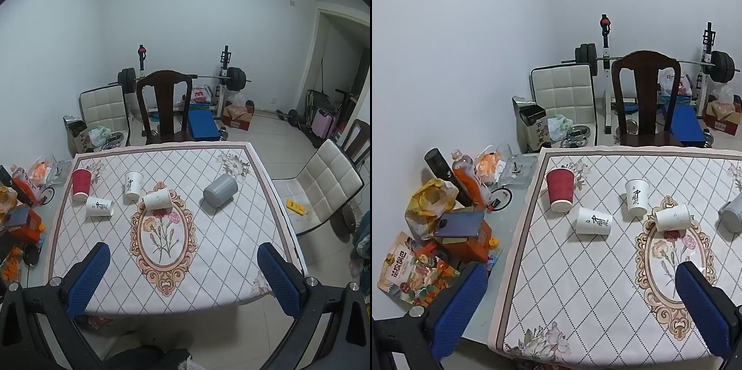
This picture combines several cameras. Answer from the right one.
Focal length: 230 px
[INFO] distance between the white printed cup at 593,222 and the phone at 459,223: 354 millimetres.
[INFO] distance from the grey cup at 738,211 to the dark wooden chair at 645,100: 978 millimetres.
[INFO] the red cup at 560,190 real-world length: 136 millimetres.
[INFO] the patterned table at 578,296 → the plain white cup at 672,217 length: 309 millimetres.
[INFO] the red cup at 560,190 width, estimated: 79 millimetres.
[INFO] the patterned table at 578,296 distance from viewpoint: 510 millimetres.
